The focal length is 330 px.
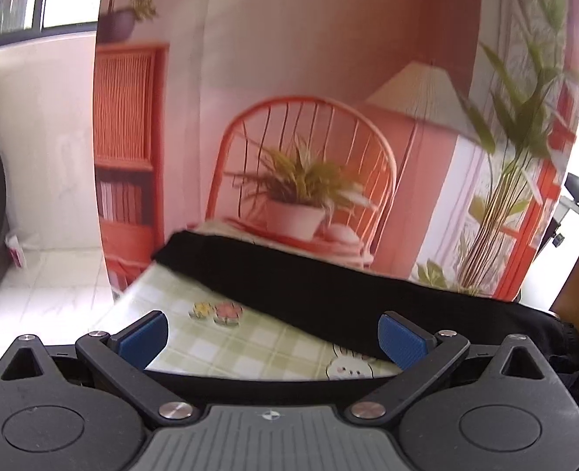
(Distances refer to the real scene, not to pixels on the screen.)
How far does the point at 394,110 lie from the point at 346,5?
0.771ft

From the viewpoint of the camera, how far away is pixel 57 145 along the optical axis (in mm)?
1071

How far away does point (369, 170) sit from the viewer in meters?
0.668

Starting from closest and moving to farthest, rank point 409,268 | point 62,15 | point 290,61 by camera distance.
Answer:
point 290,61 < point 409,268 < point 62,15

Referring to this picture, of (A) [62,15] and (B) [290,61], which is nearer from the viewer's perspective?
(B) [290,61]

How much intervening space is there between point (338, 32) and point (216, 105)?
0.971 feet

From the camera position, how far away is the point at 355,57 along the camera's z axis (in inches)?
21.92

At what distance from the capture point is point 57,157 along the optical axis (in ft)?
3.597

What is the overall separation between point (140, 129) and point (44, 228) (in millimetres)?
1001

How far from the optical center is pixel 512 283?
2.390 ft

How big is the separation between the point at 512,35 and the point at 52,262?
72.24 inches

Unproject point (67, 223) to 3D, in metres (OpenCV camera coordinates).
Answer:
(-1.035, -0.057, 1.253)

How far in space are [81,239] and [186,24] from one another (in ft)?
3.912

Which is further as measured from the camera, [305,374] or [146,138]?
[146,138]

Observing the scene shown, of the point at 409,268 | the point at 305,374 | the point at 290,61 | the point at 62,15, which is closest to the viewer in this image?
the point at 305,374

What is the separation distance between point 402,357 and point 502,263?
0.791m

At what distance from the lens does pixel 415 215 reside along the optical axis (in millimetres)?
698

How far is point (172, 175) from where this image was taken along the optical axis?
722 millimetres

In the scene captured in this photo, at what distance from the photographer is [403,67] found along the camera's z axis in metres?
0.550

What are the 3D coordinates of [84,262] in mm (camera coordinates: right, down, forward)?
(-928, 125, 1256)

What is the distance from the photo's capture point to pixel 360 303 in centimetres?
54.9

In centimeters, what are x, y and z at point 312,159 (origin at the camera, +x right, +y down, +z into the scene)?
(5.0, -16.1, 67.4)
